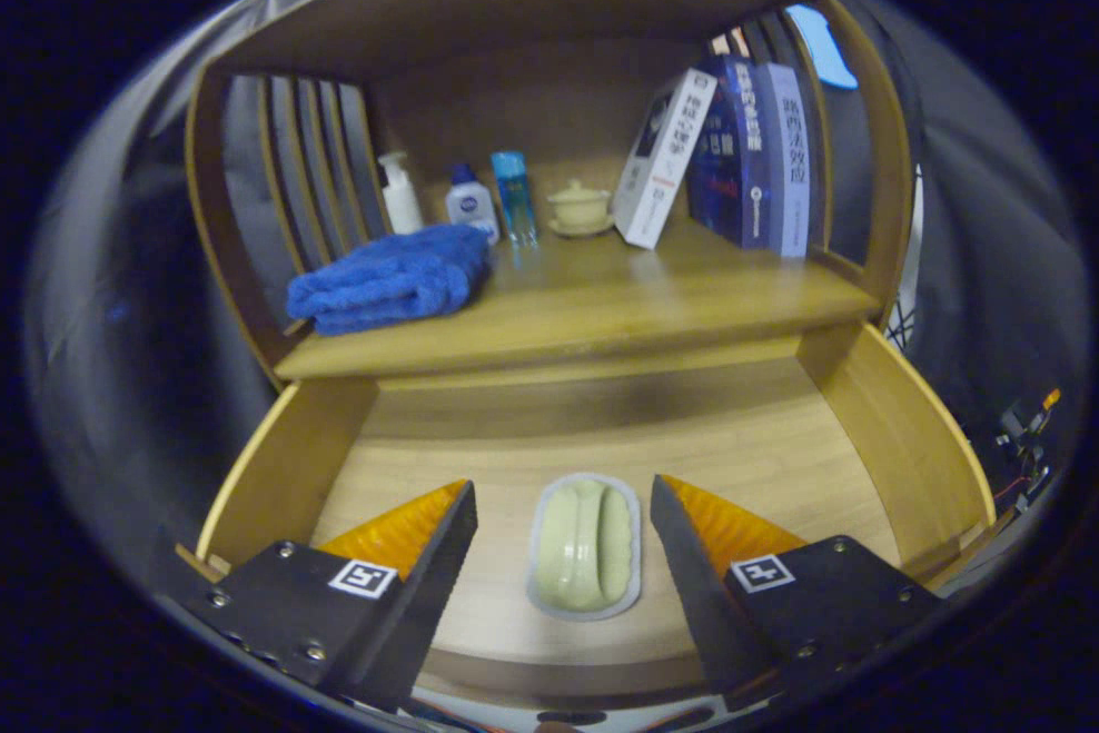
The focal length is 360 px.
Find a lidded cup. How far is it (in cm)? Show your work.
Position in the image: (581, 205)
Edges: (548, 209), (609, 209)
Size in the image = 609 - 548 = 61 px
Real size: about 7.6 cm
Depth = focal length * real size / size in the image = 360 * 7.6 / 61 = 44.9 cm
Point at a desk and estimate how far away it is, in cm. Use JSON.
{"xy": [625, 310], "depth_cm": 26.7}
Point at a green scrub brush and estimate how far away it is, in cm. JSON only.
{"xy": [585, 546], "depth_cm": 19.9}
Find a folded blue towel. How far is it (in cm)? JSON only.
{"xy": [392, 279], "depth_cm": 26.2}
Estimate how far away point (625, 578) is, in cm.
18.6
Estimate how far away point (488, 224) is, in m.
0.452
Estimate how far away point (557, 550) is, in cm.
20.7
